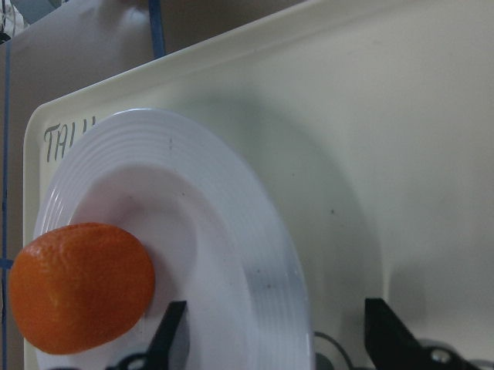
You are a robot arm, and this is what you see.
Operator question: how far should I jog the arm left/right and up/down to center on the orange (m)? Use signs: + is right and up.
(-0.097, 0.006)
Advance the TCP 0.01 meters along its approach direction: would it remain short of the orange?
Yes
